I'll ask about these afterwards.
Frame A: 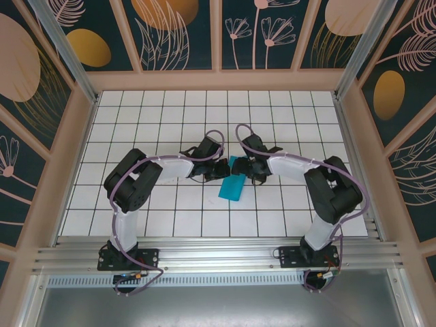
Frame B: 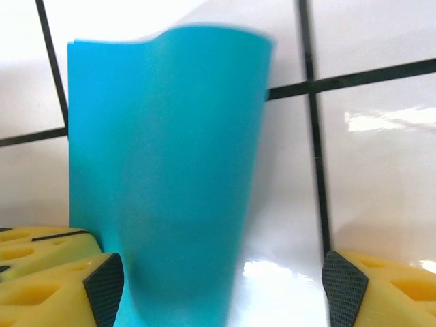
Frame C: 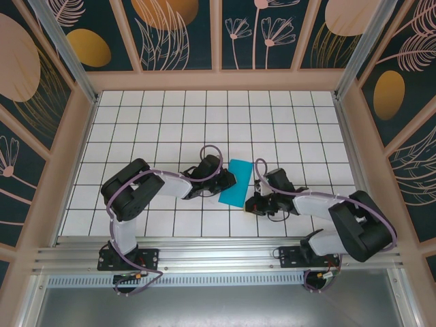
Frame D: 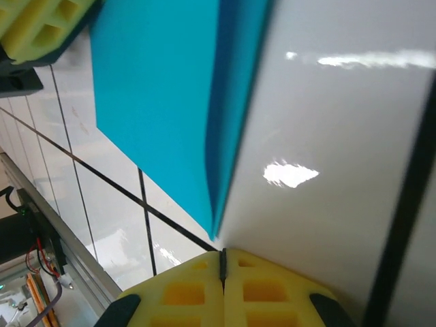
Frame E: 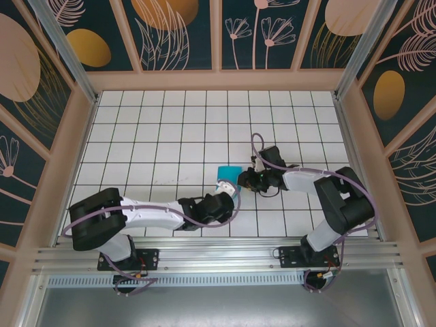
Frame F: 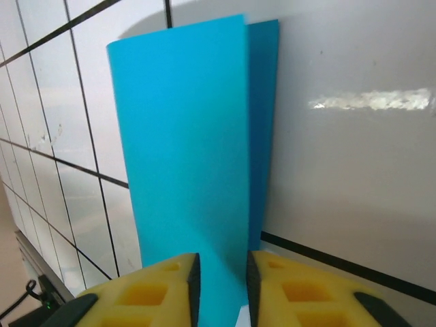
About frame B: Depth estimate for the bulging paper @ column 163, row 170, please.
8.7 centimeters
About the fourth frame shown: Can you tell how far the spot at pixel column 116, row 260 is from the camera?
19.4 centimeters
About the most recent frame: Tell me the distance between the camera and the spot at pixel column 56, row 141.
24.6 centimeters
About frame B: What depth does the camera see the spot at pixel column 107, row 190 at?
11.4 centimeters
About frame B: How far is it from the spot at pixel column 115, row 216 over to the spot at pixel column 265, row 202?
6.3 centimeters
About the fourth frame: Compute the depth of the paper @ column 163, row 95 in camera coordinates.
9.2 centimeters
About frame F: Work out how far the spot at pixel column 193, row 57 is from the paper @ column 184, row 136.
3.0 centimeters
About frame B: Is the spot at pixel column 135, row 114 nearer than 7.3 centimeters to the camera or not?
no
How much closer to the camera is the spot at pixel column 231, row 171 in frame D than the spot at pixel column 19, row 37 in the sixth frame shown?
16.3 centimeters
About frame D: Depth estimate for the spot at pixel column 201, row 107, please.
8.1 centimeters
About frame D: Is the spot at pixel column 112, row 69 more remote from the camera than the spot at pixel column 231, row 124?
yes
